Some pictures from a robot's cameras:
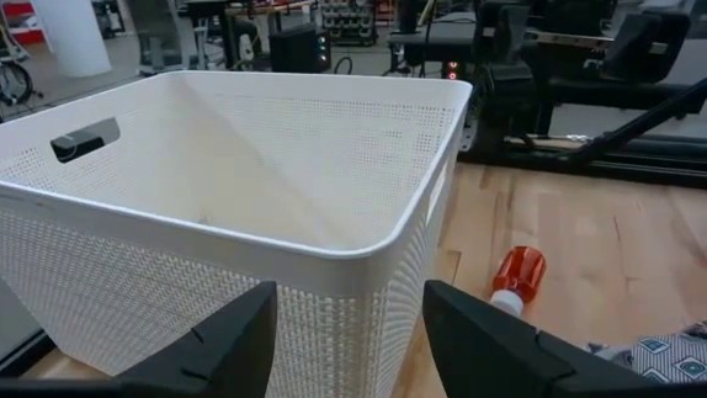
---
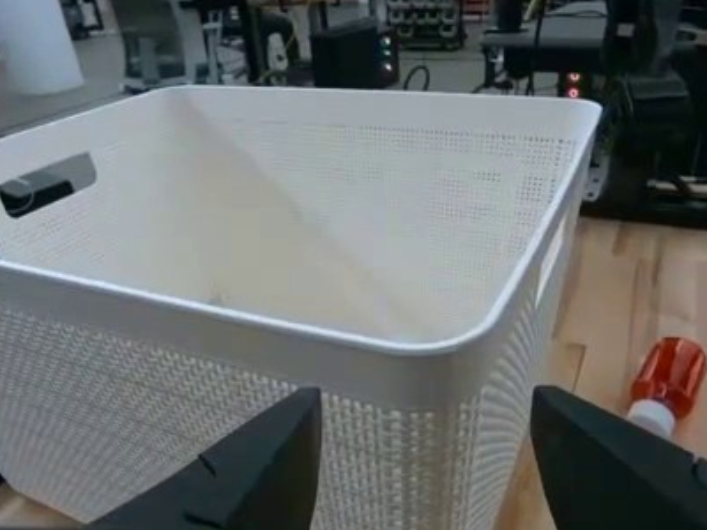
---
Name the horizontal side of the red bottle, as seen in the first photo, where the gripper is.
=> left
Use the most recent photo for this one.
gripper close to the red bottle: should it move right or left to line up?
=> right
